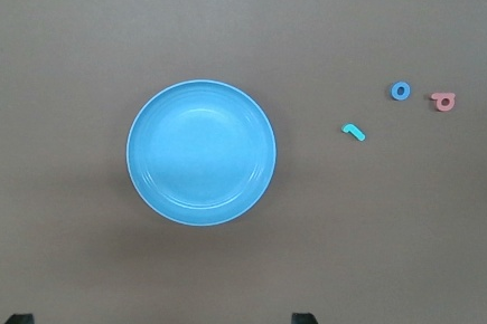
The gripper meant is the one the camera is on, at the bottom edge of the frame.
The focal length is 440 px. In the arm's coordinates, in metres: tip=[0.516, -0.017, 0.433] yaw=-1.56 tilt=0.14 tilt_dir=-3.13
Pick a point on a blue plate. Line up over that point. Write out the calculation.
Blue plate: pixel (202, 140)
Going straight down, the gripper lands at: (183, 131)
Offset right in the image ≈ 0.024 m
Offset up in the image ≈ -0.012 m
Image right, in the arm's axes = (cos(yaw), sin(yaw)) = (cos(-1.56), sin(-1.56)) = (0.011, -1.000)
Image up, in the arm's axes = (-sin(yaw), cos(yaw)) = (1.000, 0.011)
Move = offset right × image right + offset up × image up = 0.024 × (0.011, -1.000) + (-0.012) × (1.000, 0.011) = (-0.012, -0.024) m
New position = tip + move = (0.516, -0.017) + (-0.012, -0.024) = (0.504, -0.041) m
Length of the move = √((-0.012)² + (-0.024)²) = 0.027 m
Already lined up (within 0.02 m)? 0.027 ≥ 0.02, so no
